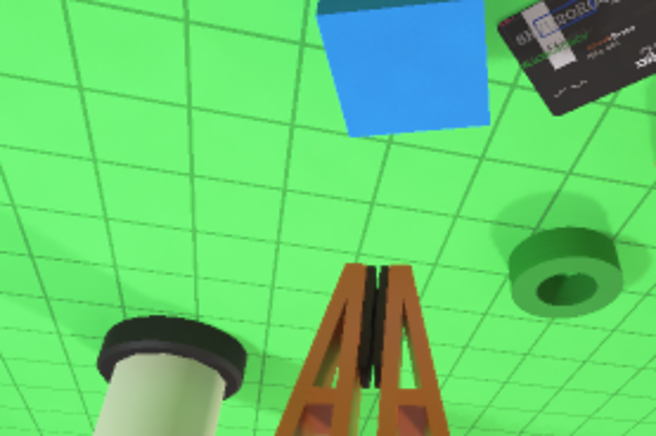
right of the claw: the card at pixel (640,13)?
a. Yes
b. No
a. Yes

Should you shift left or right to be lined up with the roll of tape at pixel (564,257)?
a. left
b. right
b. right

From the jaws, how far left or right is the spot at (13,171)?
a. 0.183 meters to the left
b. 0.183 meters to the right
a. 0.183 meters to the left

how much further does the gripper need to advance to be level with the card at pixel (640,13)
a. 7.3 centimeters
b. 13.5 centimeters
b. 13.5 centimeters

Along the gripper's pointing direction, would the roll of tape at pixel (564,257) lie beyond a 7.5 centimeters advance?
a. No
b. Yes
b. Yes

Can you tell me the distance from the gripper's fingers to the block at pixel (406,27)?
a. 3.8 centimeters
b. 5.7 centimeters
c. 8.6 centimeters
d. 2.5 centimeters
c. 8.6 centimeters

